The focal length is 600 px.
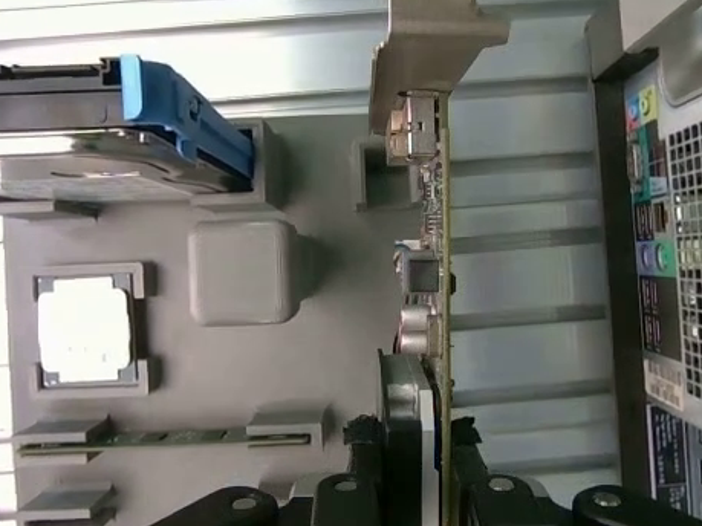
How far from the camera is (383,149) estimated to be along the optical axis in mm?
273

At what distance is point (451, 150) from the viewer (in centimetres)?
30.8

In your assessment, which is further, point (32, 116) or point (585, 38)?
point (585, 38)

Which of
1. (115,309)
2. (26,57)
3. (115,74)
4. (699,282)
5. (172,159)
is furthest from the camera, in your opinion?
(26,57)

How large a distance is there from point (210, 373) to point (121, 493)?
7.6 cm

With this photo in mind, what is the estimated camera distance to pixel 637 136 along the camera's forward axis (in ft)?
0.90

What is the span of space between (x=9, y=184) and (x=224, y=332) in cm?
12.2

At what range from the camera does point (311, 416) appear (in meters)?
0.30

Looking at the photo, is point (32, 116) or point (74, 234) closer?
point (32, 116)

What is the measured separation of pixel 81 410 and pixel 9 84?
0.651 ft

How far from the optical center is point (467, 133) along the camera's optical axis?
0.31 meters

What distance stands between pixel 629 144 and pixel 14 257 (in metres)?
0.31

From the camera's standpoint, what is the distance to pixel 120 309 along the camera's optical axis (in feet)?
0.97

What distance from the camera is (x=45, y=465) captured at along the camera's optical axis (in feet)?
1.03

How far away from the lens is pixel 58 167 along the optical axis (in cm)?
18.5

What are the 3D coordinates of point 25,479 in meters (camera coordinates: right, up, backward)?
(-0.165, -0.110, -0.316)

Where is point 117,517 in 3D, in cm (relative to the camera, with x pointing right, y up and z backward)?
(-11.8, -12.9, -31.3)

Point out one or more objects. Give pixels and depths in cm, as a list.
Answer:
- gpu (435, 280): 14.3 cm
